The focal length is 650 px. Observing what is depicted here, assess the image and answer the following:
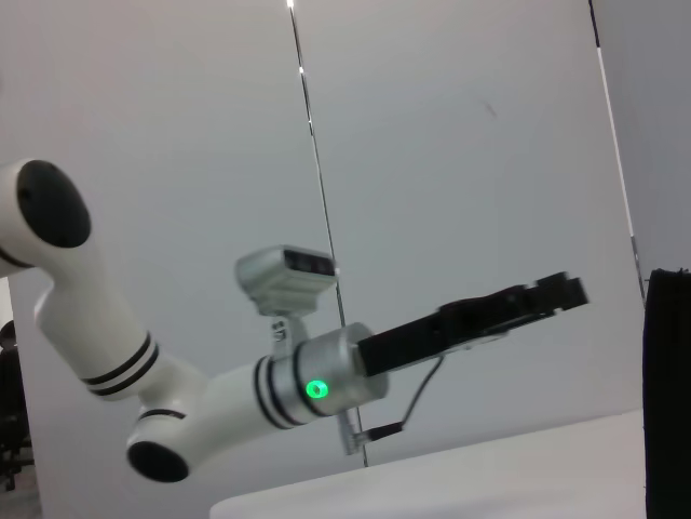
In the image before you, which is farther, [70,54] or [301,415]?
[70,54]

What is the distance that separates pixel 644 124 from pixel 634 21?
5.06 inches

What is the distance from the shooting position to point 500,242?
86.6 cm

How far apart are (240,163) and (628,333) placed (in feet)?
1.846

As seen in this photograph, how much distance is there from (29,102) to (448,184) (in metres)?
0.540

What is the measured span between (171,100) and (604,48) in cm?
57.5

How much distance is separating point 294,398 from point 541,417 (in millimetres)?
493

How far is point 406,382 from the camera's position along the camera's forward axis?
854 mm

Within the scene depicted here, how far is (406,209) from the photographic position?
2.807ft

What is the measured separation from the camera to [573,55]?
0.886 meters

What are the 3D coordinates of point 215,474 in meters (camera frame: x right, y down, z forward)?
(-0.174, 0.270, 0.833)

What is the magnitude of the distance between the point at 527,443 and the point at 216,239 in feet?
1.539

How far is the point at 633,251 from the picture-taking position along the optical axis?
88.7 centimetres

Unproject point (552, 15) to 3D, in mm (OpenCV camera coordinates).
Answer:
(267, -328, 884)

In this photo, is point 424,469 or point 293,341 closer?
point 293,341

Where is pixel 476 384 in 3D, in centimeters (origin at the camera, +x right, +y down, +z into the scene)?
(16.3, 16.2, 86.1)

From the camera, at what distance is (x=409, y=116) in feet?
2.815

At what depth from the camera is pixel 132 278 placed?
0.835 metres

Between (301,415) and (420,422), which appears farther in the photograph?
(420,422)

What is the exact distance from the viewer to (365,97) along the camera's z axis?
2.803 ft

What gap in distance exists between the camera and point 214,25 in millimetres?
845
